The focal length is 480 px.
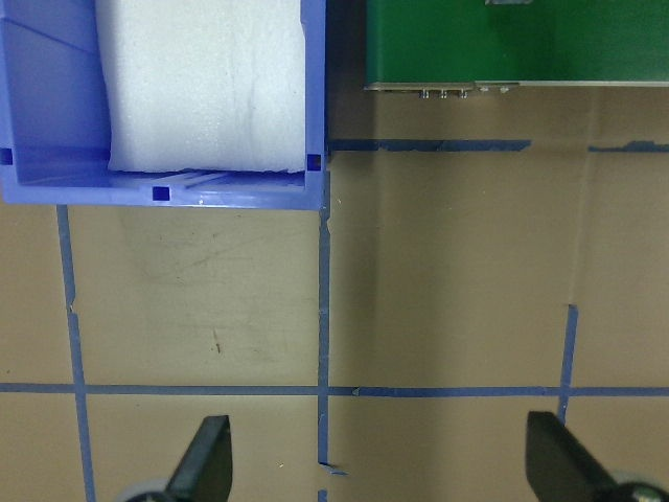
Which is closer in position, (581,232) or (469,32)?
(469,32)

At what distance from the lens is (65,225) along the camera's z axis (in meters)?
0.439

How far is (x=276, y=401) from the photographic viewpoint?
477 mm

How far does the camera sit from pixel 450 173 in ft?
1.420

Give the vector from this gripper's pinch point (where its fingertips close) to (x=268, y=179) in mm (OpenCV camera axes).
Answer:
(-69, -116, 231)

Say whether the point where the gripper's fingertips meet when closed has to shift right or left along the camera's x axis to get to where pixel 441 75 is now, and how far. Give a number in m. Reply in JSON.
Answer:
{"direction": "right", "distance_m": 0.063}

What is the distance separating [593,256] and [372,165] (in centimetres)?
22.4

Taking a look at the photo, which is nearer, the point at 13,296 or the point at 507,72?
the point at 507,72

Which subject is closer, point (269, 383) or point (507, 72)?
point (507, 72)

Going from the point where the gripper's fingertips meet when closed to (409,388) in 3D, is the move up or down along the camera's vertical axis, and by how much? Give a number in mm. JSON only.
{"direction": "down", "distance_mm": 78}

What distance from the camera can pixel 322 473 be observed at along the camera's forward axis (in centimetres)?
49.5

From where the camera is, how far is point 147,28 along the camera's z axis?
386 mm

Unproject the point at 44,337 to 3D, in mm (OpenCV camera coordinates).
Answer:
(-281, 83, 460)

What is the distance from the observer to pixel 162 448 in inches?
19.15

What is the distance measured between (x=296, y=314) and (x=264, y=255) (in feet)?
0.208

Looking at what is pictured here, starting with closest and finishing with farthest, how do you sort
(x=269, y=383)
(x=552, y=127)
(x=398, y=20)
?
(x=398, y=20), (x=552, y=127), (x=269, y=383)

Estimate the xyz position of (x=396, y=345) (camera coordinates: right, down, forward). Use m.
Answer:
(0.056, 0.092, 0.467)

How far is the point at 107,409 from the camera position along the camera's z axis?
1.564 ft

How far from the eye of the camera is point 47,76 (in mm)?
328

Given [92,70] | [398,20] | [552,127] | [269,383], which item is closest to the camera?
[398,20]

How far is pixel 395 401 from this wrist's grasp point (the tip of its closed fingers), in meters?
0.334

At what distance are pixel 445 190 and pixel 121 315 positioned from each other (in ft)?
1.061

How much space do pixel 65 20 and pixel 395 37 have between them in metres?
0.238

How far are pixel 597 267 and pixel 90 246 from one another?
1.545 ft

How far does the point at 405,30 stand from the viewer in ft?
1.144

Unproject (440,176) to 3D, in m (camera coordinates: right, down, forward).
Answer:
(0.091, -0.066, 0.433)

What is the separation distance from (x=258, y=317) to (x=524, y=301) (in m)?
0.253
